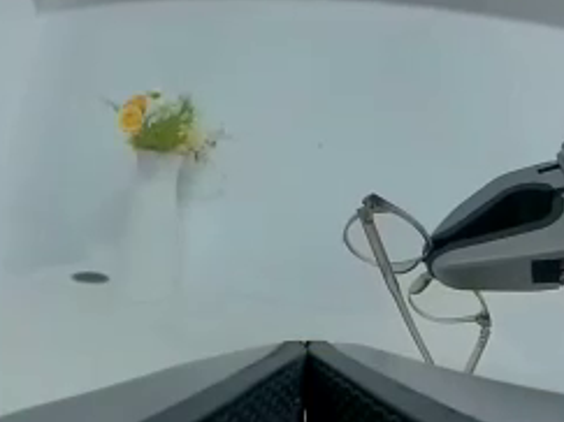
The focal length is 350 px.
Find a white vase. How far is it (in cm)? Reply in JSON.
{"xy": [152, 253], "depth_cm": 52.5}
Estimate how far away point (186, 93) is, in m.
0.662
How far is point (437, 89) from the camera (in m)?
0.591
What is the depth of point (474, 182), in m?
0.569
